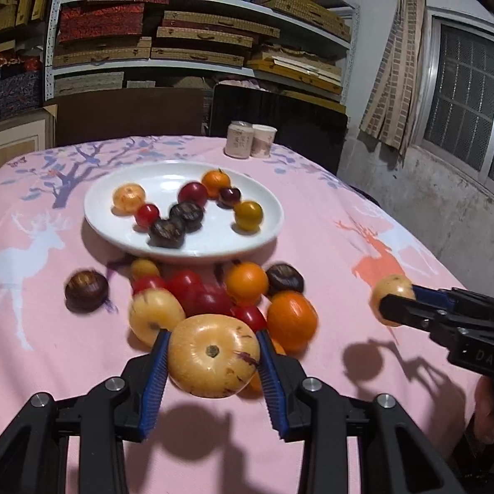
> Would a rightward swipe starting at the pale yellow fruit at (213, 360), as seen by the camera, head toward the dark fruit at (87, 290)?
No
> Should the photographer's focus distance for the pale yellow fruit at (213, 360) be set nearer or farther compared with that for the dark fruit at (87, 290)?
Nearer
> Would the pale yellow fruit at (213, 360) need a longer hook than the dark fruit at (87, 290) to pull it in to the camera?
No
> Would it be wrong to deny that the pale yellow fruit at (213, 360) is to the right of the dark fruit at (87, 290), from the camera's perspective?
Yes
